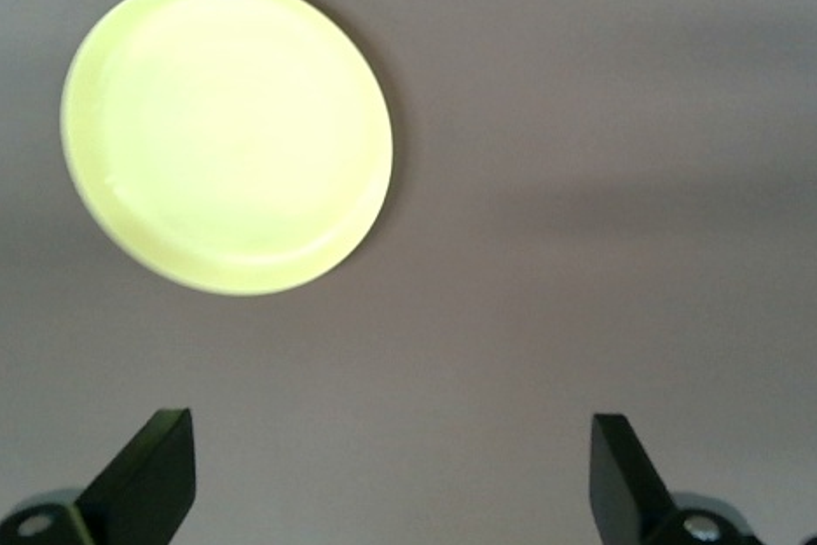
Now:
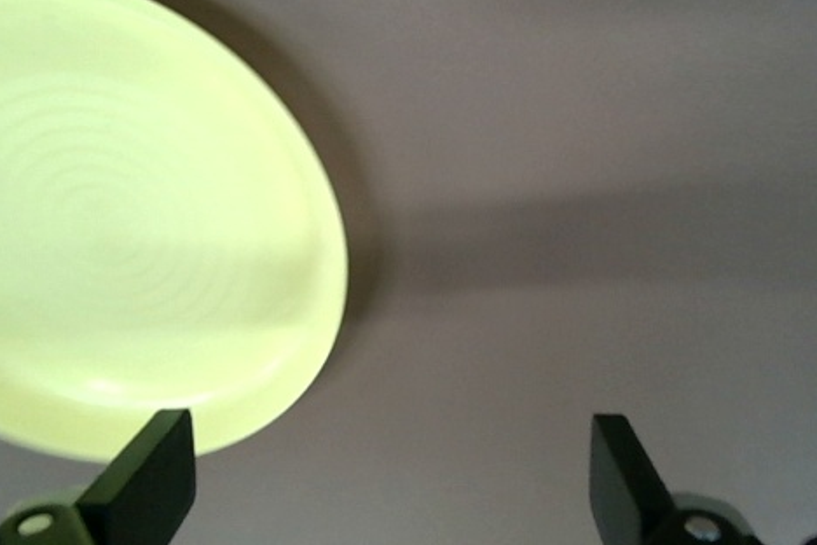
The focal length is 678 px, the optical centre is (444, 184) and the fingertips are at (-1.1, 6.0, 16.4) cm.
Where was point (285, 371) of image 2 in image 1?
[335, 240]
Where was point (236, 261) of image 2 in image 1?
[317, 166]
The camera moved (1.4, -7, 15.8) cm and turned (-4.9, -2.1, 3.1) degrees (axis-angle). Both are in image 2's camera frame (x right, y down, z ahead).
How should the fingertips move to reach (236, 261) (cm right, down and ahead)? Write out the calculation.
Same point in image 1: (317, 166)
Lens distortion: small
With the camera's turn undone = (317, 166) rotated by (4.9, 2.1, -3.1) degrees = (340, 114)
Shift in y = 114 - 261 = -147 px
Pixels from centre = 114 - 184 = -70 px
Depth = (focal length · move down - pixels from centre · move ahead) / shift = (678 · (-7) - (-70) · 15.8) / (-147) = (-4746 - (-1106)) / (-147) = -3640 / (-147) = 24.8 cm
Right of the camera = (x - centre x) · depth / focal length = (236 - 444) · 24.8 / 678 = -7.6 cm
Down from the camera = (y - centre y) · depth / focal length = (261 - 184) · 24.8 / 678 = 2.8 cm
From the fingertips = (right, down, depth) - fingertips = (-7.6, 2.8, 24.8) - (-1.1, 6.0, 16.4) = (-6.5, -3.2, 8.4) cm
Between the fingers? no
